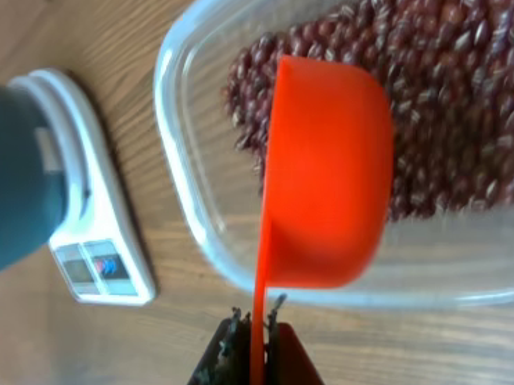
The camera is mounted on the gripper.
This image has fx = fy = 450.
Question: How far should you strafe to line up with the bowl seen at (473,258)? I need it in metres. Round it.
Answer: My estimate is 0.09 metres to the right.

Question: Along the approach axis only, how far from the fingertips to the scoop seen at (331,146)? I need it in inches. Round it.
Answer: The scoop seen at (331,146) is 1 inch ahead.

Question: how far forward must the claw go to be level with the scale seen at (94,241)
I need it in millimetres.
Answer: About 263 millimetres along the axis.

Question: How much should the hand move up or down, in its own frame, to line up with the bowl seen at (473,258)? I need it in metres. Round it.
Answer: The up/down offset of the bowl seen at (473,258) from the tool axis, in the tool frame, is 0.04 metres down.

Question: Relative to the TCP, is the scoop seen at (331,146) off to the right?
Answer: Yes.

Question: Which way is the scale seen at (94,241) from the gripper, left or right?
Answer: From what I can see, left.

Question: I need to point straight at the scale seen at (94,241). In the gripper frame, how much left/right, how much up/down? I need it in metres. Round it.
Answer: Aligning the claw with the scale seen at (94,241) in the gripper's frame takes 0.15 metres to the left and 0.14 metres down.

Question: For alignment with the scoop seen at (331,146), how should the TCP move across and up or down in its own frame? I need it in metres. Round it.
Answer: Move the gripper 0.01 metres to the right and 0.04 metres up.

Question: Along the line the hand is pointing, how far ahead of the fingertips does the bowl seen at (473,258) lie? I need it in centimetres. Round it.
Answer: That'd be 9 centimetres.

